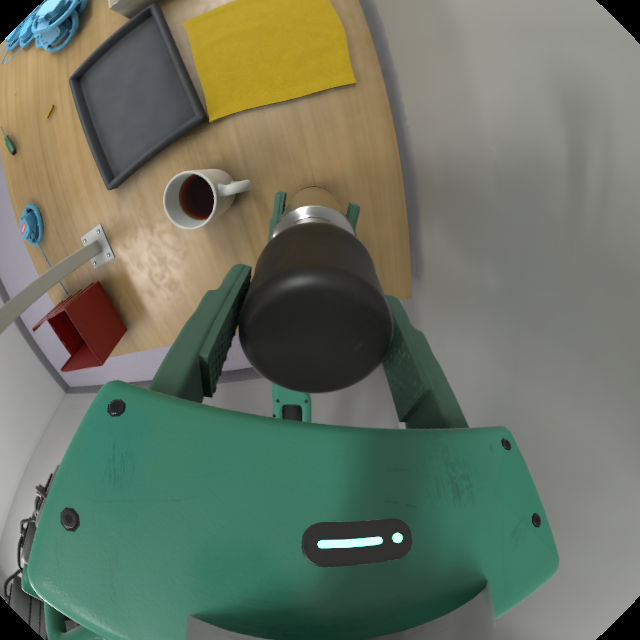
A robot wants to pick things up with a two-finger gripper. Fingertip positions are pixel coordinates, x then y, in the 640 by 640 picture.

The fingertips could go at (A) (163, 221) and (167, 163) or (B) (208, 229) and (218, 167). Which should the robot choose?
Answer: B

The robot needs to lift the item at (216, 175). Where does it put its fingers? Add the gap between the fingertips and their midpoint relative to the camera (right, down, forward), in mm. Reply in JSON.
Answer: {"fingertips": [[198, 164], [214, 224]], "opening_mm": 90, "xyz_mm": [-154, -170, 293]}

